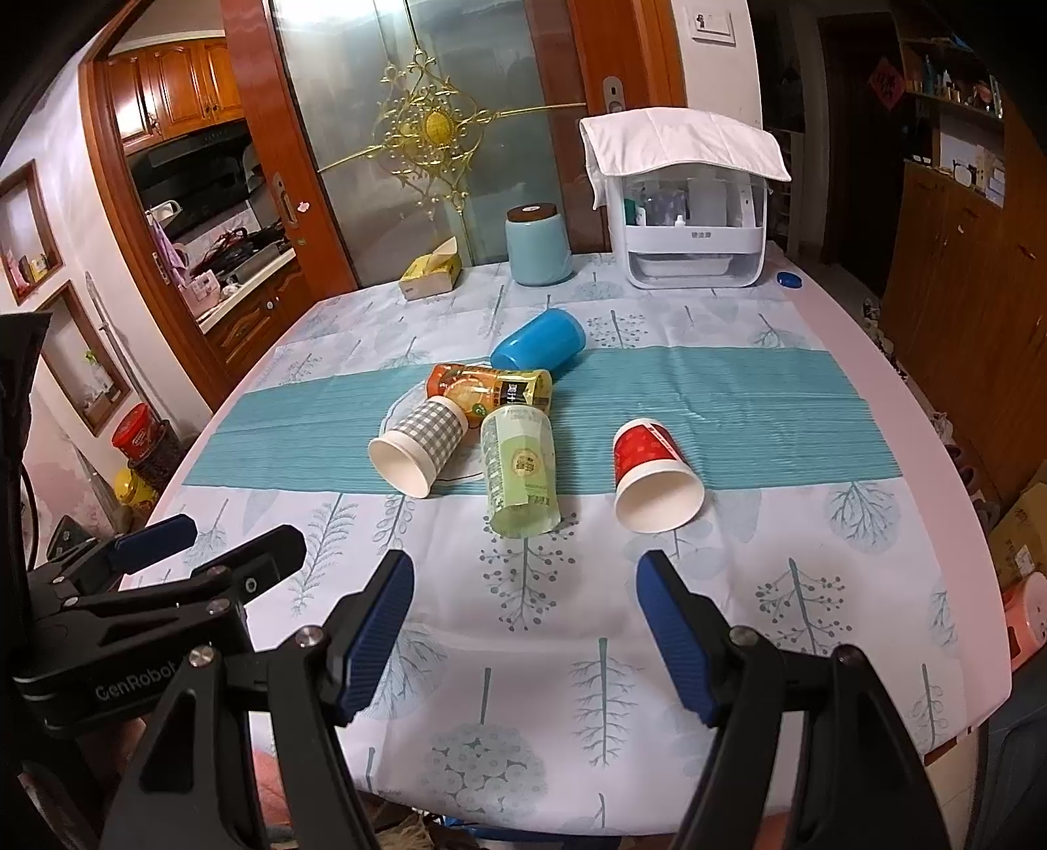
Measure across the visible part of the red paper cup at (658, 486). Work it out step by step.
Real size: about 9.2 cm
Edge pixels: (656, 421), (661, 532)
Apparent size = sqrt((661 - 656)^2 + (532 - 421)^2) = 111 px
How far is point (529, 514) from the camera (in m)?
0.303
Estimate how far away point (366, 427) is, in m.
0.476
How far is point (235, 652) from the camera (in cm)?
7.3
